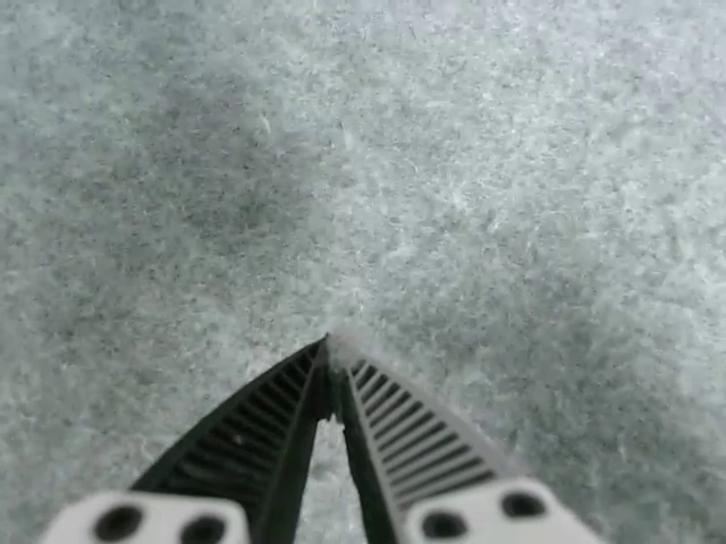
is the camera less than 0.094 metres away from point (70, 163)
No
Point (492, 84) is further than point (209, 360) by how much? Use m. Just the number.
0.038
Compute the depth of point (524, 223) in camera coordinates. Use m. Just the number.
0.220
